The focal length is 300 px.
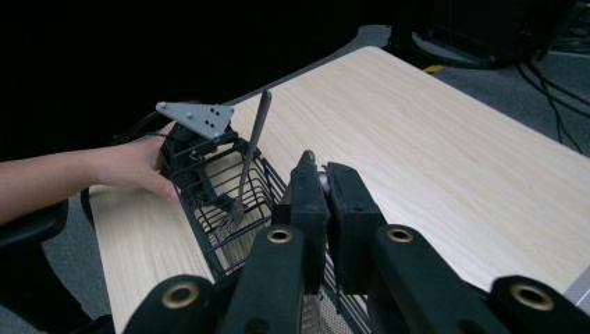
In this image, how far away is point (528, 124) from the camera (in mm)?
1260

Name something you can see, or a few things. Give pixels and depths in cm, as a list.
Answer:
- caddy [223,202]: 37.2 cm

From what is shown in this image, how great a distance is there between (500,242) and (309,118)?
0.32 metres

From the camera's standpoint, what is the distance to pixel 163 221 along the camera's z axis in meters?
0.41

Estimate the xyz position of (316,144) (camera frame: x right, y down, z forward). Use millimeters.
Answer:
(34, -35, 470)

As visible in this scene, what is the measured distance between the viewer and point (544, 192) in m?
0.37

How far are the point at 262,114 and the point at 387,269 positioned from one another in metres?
0.22

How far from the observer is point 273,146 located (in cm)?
47.5

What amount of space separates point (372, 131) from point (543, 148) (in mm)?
234

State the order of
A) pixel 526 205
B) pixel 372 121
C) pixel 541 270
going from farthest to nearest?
pixel 372 121, pixel 526 205, pixel 541 270

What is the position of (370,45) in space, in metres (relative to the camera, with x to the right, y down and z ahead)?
(0.422, -0.671, 1.667)

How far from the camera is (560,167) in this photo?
39.4 cm

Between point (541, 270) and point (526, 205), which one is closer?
point (541, 270)

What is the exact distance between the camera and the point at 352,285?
0.08m

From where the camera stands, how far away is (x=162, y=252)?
0.38 m

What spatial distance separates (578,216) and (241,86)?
1224 millimetres

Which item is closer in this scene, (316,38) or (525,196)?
(525,196)

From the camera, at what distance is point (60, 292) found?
1.564ft
